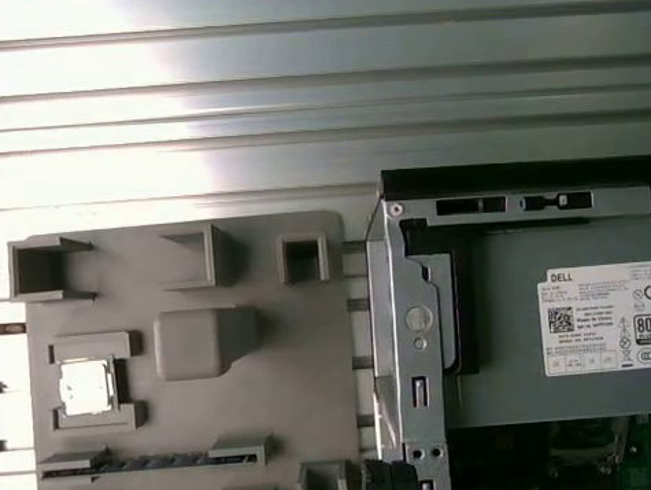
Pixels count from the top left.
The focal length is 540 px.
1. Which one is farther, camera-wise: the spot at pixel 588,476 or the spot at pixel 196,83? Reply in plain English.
Between the spot at pixel 588,476 and the spot at pixel 196,83, the object deeper in the scene is the spot at pixel 196,83.
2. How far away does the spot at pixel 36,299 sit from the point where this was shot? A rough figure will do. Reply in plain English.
From the look of it, the spot at pixel 36,299 is 34cm from the camera.
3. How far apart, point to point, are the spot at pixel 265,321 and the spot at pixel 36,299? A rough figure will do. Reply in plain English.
Straight-line distance, the spot at pixel 265,321 to the spot at pixel 36,299: 14cm.
